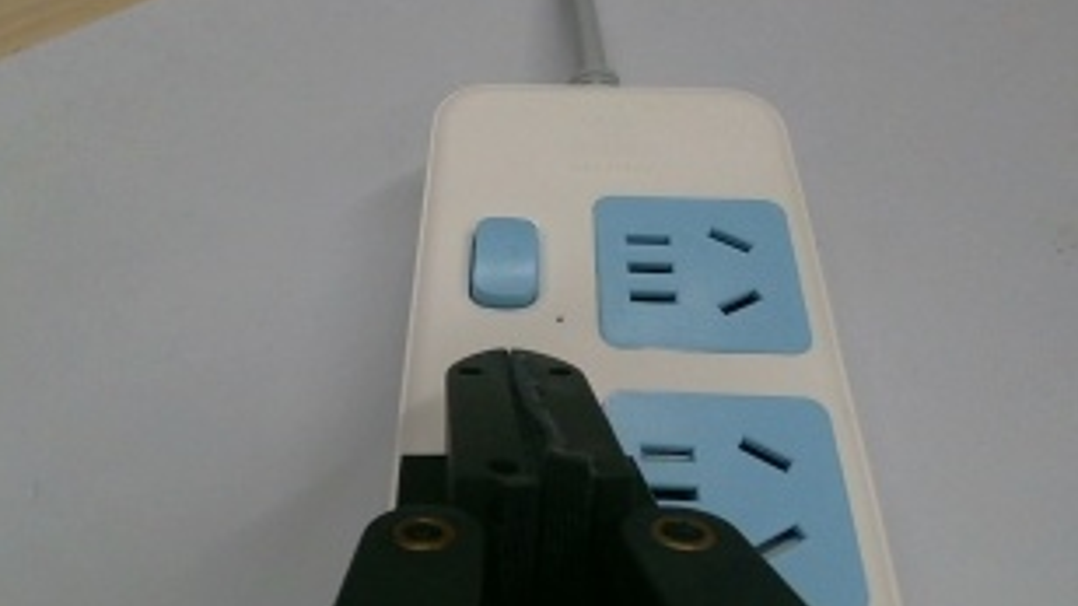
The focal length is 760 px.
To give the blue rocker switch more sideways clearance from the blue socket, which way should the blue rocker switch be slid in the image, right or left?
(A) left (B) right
A
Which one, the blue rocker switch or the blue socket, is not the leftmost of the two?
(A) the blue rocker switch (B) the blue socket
B
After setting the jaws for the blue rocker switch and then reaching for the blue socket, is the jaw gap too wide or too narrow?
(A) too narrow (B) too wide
A
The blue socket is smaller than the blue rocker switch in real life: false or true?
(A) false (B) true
A
